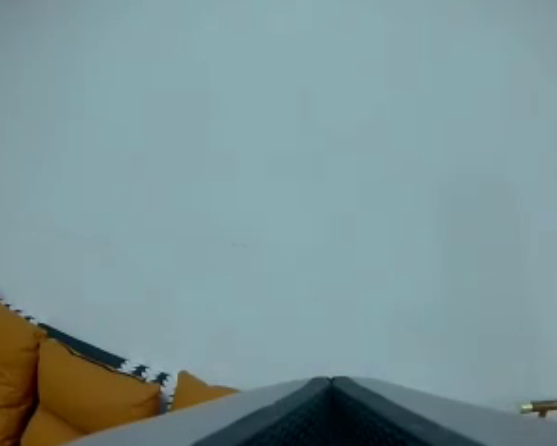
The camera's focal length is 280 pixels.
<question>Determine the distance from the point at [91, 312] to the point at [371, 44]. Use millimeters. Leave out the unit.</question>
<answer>1010</answer>
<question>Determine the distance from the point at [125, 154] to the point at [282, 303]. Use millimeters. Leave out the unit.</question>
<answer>552</answer>
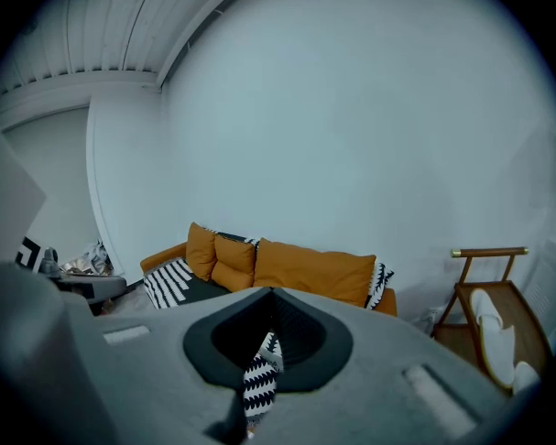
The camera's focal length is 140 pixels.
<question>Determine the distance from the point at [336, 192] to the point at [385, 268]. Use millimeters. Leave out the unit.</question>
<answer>372</answer>
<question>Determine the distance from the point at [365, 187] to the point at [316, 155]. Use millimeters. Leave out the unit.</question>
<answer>224</answer>
